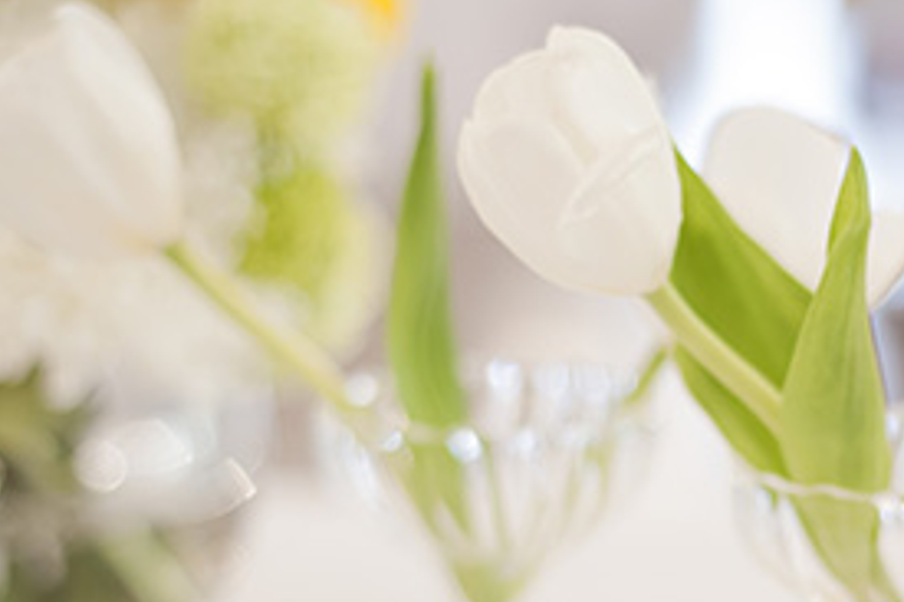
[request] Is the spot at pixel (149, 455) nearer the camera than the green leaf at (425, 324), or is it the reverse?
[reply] the green leaf at (425, 324)
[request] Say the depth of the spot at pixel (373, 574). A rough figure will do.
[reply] roughly 89 cm
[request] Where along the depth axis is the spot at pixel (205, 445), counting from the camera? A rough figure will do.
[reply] roughly 79 cm
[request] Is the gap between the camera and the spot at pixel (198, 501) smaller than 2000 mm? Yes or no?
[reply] yes
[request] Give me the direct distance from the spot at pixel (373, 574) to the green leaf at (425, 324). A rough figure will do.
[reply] roughly 28 cm
